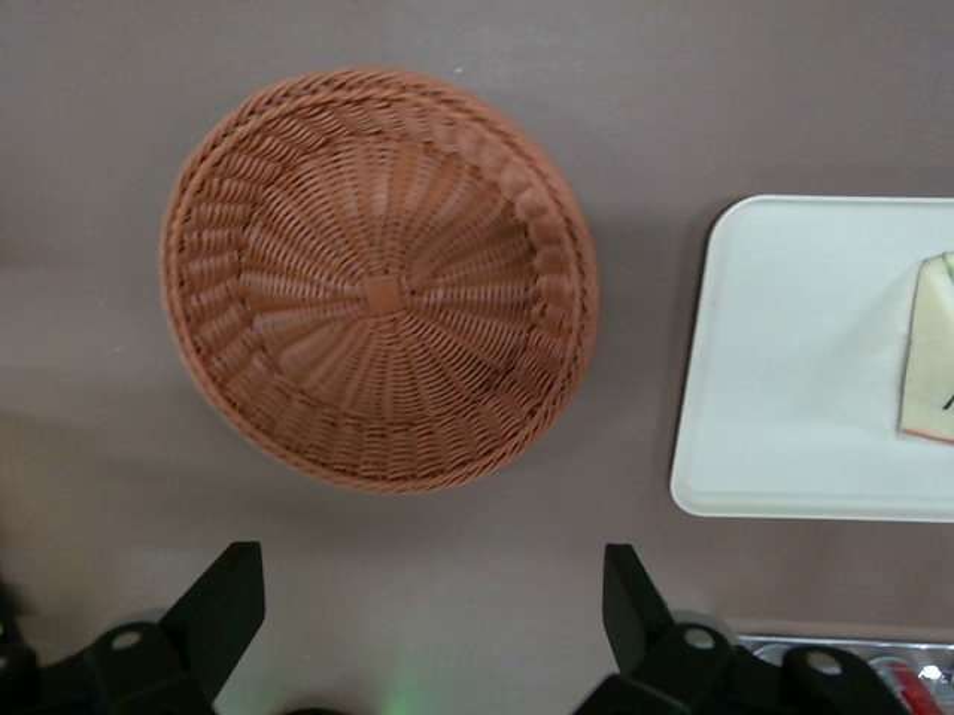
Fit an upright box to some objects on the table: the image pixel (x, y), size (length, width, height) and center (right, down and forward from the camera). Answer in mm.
1. brown wicker basket: [377, 279]; [281, 278, 60]; [-64, -42, 410] mm

